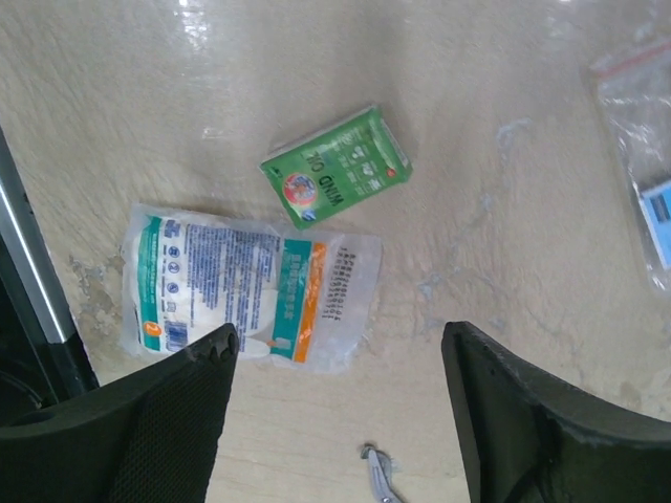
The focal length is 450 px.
Can you tell how far the bandage packet near (236,288) is from the camera?
A) 469 mm
B) 235 mm
B
Can you tell how far the green packet near (338,166) is from the camera?
A) 192 mm
B) 381 mm
A
Can you tell how far the spot at (645,308) is from the camera?
A) 236 mm
B) 168 mm
A
